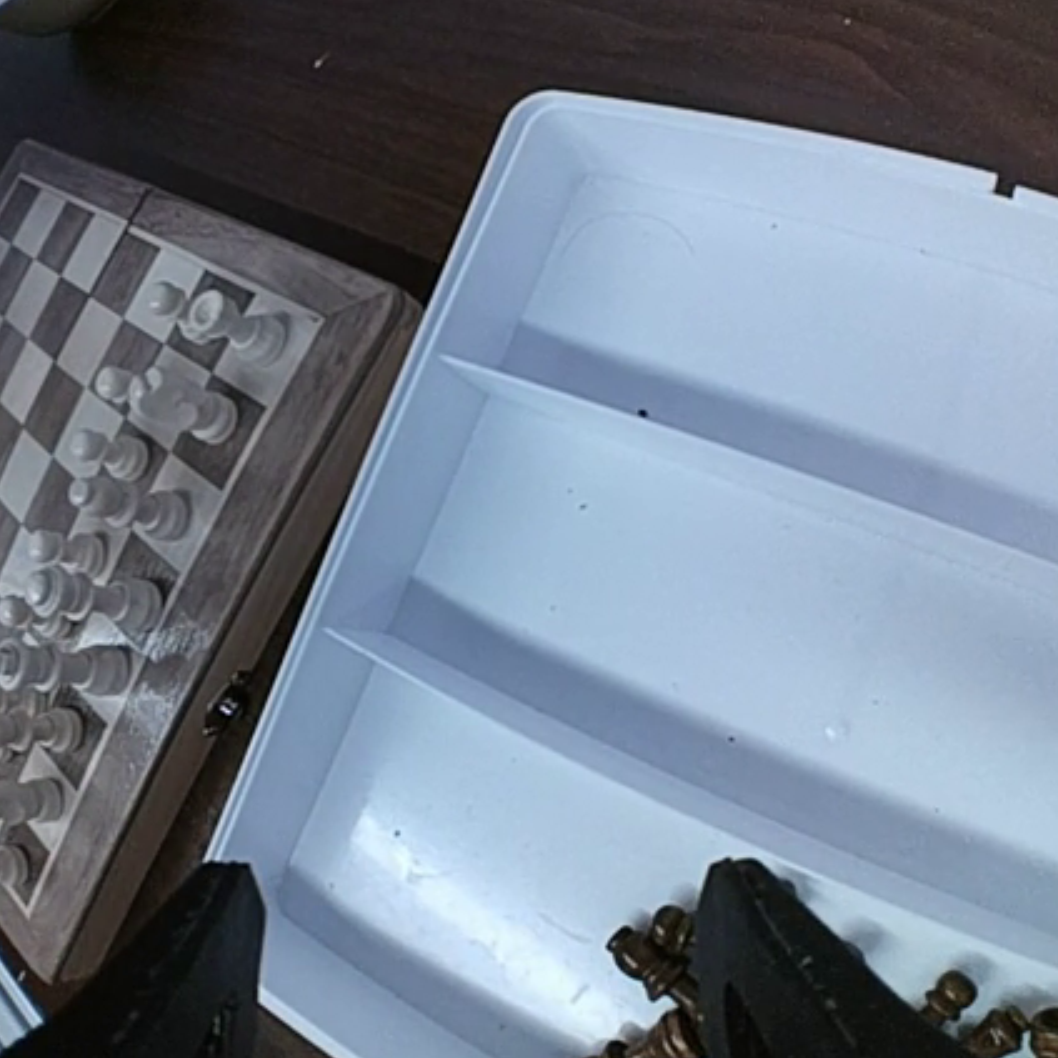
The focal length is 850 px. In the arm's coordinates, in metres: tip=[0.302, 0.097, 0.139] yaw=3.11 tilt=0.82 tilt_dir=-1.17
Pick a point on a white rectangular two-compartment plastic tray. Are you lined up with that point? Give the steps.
White rectangular two-compartment plastic tray: at (799, 516)
Spot straight below the gripper: (666, 812)
Error right in the picture ≈ 0.036 m
Error up in the picture ≈ 0.072 m
Picture right, in the arm's axes = (cos(yaw), sin(yaw)) = (cos(3.11), sin(3.11)) = (-1.000, 0.032)
Picture up, in the arm's axes = (-sin(yaw), cos(yaw)) = (-0.032, -1.000)
Move = error right * picture right + error up * picture up = 0.036 * (-1.000, 0.032) + 0.072 * (-0.032, -1.000) = (-0.038, -0.071) m
Target = tip + move = (0.302, 0.097) + (-0.038, -0.071) = (0.264, 0.026) m
Length of the move = sqrt((-0.038)^2 + (-0.071)^2) = 0.081 m
Lined up (within 0.02 m)? 0.081 >= 0.02, so no
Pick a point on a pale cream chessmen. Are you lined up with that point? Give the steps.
Pale cream chessmen: at (6, 866)
Spot straight below the gripper: (666, 812)
Error right in the picture ≈ -0.241 m
Error up in the picture ≈ -0.041 m
Picture right, in the arm's axes = (cos(yaw), sin(yaw)) = (cos(3.11), sin(3.11)) = (-1.000, 0.032)
Picture up, in the arm's axes = (-sin(yaw), cos(yaw)) = (-0.032, -1.000)
Move = error right * picture right + error up * picture up = -0.241 * (-1.000, 0.032) + (-0.041) * (-0.032, -1.000) = (0.242, 0.033) m
Target = tip + move = (0.302, 0.097) + (0.242, 0.033) = (0.544, 0.130) m
Length of the move = sqrt(0.242^2 + 0.033^2) = 0.244 m
Lined up (within 0.02 m)? 0.244 >= 0.02, so no
